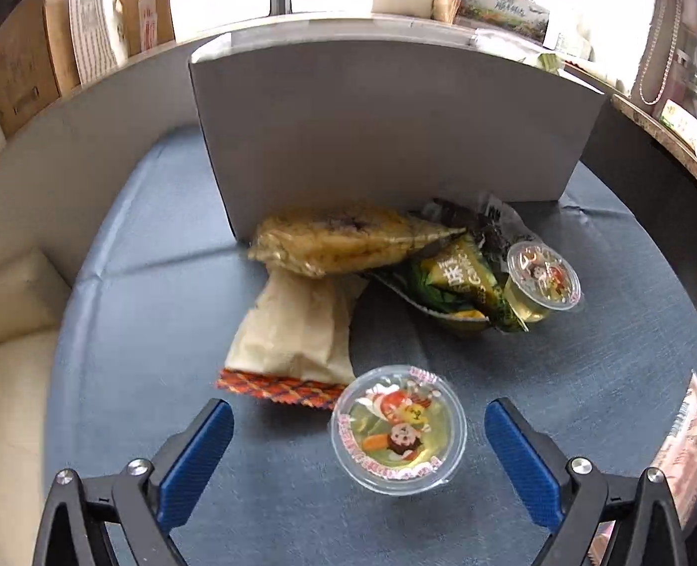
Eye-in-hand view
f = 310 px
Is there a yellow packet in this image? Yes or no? Yes
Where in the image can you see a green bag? (459, 286)
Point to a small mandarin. There isn't a small mandarin in this view.
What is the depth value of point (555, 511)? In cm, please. 4.6 cm
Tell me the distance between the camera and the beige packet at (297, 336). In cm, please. 12.8 cm
